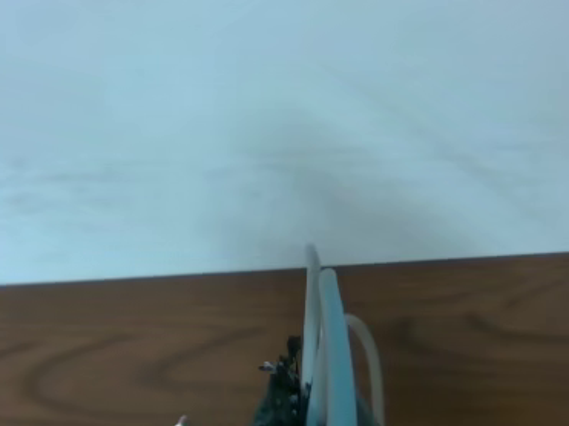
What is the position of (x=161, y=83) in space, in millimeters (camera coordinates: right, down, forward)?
(-80, -84, 329)

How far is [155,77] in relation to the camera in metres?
0.325

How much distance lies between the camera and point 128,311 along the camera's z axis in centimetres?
47.9

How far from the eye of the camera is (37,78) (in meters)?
0.322

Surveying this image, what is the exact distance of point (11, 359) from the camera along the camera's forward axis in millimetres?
447

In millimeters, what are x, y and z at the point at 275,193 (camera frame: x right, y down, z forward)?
(-7, -15, 413)

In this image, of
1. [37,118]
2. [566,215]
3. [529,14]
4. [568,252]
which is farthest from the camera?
[568,252]

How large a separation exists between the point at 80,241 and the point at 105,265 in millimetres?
40

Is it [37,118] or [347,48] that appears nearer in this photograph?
[347,48]

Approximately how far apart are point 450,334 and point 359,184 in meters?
0.175

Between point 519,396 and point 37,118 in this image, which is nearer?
point 37,118

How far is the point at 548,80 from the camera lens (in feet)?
1.129

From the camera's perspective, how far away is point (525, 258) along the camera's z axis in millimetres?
521

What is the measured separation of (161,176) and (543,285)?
0.390 meters

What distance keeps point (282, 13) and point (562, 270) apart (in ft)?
1.325

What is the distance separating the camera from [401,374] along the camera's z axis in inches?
17.17

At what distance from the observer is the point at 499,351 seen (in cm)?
45.1

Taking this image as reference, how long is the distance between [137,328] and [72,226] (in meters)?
0.113

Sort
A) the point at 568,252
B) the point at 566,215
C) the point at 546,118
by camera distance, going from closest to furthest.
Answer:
the point at 546,118 → the point at 566,215 → the point at 568,252

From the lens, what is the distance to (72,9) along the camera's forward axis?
0.953 feet

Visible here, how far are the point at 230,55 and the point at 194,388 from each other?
0.915 ft

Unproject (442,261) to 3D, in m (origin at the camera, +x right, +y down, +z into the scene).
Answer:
(0.165, 0.051, 0.516)

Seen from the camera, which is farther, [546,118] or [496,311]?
[496,311]
